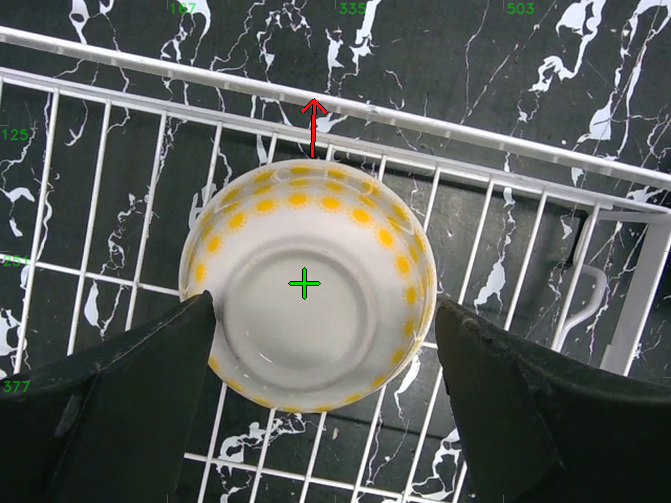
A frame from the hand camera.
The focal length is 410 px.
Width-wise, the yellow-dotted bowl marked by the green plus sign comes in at 3 in.
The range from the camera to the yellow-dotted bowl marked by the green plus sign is 6 in.
